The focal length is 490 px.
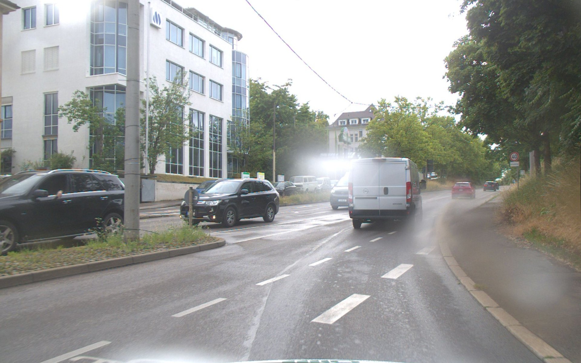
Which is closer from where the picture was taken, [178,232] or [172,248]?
[172,248]

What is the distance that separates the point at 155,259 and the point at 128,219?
1.40 meters

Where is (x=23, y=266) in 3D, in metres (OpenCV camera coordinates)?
(-4.30, 1.33, 7.72)

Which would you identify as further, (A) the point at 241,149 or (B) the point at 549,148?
(A) the point at 241,149

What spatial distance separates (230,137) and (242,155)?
8.50 feet

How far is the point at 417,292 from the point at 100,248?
620cm

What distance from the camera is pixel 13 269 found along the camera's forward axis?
745cm

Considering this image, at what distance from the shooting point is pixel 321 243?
39.6 feet

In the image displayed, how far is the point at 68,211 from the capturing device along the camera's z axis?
11.2 metres

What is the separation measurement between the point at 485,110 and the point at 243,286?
18.6m

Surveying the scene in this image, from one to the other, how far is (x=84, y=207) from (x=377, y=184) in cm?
823

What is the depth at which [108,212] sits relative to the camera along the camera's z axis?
12627mm

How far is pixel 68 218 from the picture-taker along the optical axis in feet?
36.5

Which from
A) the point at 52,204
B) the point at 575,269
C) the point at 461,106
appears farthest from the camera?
the point at 461,106

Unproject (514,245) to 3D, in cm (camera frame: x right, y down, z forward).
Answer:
(493, 143, 1099)

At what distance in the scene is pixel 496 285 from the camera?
23.9 feet

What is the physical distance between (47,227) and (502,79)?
1121cm

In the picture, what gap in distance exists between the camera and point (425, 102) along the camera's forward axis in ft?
253

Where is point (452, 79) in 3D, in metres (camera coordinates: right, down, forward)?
(7.77, -4.67, 24.08)

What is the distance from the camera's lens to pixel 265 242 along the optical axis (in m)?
12.3

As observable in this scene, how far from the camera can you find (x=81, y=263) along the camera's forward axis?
325 inches

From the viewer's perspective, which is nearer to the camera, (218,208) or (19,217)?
(19,217)

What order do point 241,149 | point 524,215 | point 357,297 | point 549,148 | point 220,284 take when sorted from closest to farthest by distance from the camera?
point 357,297 → point 220,284 → point 524,215 → point 549,148 → point 241,149
